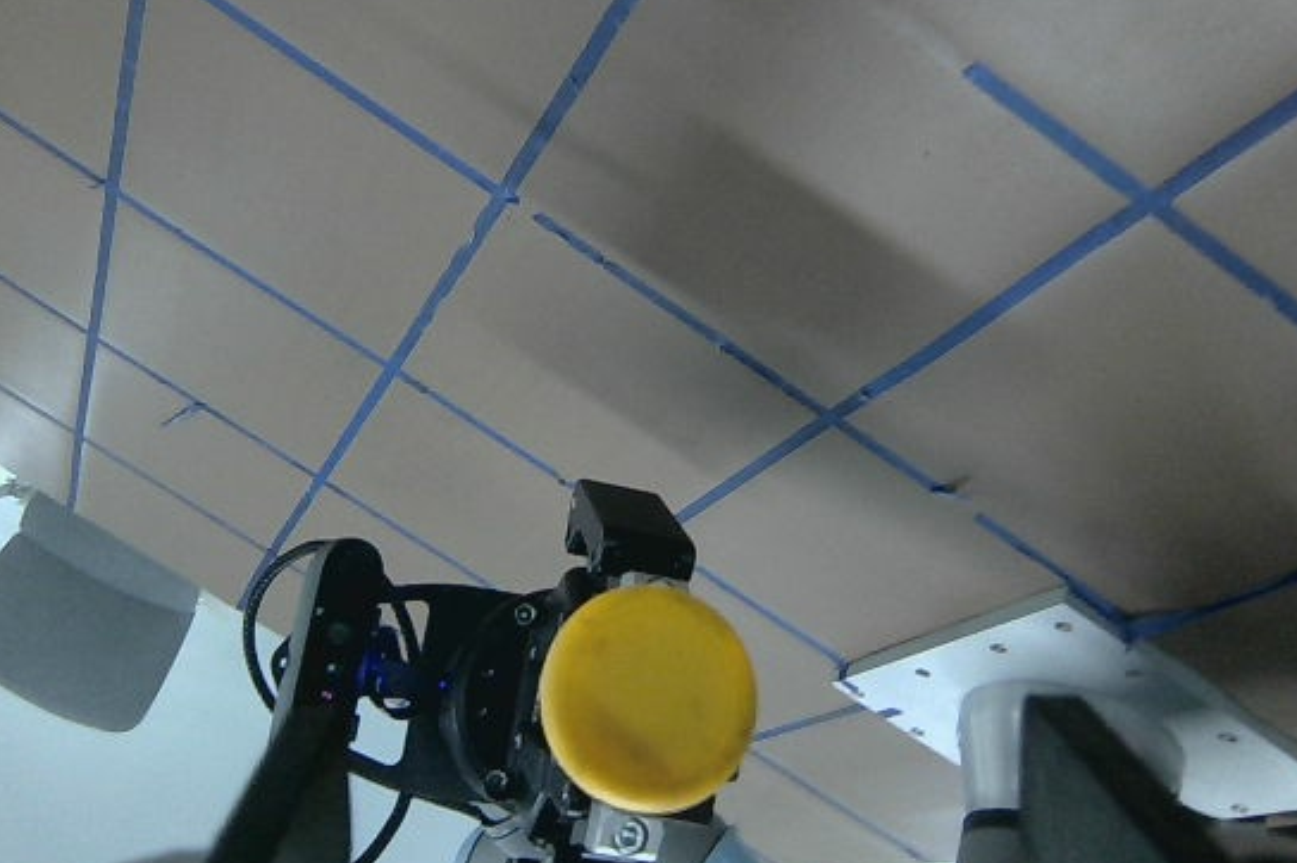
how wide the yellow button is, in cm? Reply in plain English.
To fit around the yellow button, the fingers should spread 5.4 cm.
